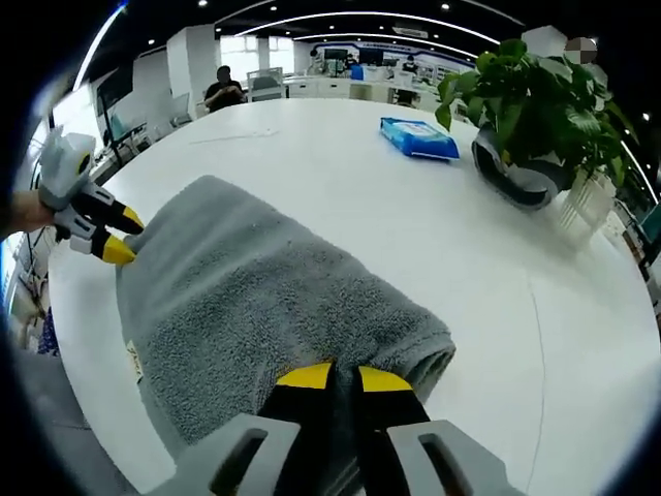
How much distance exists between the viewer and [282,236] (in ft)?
0.49

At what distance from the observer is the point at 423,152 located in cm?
31.2

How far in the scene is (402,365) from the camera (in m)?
0.09

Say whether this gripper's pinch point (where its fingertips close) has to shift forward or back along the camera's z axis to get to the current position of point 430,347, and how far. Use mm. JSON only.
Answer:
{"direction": "back", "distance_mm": 32}

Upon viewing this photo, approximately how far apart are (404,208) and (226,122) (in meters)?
0.69

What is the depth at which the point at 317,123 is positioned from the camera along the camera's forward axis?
44.3cm

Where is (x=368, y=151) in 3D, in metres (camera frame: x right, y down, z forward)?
(0.047, -0.190, 0.329)

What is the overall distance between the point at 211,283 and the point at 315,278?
0.07m

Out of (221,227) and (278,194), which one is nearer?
(221,227)

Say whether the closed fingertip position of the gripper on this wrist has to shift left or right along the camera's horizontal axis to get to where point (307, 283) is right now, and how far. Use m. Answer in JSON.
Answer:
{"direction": "left", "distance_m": 0.030}

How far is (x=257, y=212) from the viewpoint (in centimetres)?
17.2

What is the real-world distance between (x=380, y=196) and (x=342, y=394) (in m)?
0.21

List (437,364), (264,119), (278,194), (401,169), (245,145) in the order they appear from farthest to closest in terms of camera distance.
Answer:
(264,119) > (245,145) > (401,169) > (278,194) > (437,364)

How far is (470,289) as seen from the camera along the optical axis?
0.536ft

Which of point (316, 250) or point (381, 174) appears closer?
point (316, 250)

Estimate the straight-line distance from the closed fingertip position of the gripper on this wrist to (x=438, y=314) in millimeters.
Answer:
69

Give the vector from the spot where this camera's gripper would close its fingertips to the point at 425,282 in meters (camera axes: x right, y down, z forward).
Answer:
(0.058, -0.040, 0.041)

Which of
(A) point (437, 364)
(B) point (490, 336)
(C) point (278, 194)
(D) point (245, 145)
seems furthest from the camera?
(D) point (245, 145)

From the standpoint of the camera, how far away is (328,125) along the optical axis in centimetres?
43.0

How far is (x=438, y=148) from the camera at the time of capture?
30.9cm

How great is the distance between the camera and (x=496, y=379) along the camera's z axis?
11.3 cm

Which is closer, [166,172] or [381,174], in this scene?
[381,174]

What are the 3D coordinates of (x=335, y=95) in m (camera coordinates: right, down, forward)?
(-0.058, -1.958, 1.971)

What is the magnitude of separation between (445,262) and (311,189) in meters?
0.17

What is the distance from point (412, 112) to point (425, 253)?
72.3cm

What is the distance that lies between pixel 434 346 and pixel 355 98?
2.89 m

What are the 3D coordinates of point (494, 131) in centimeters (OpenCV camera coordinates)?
(22.5, -19.4, 21.4)
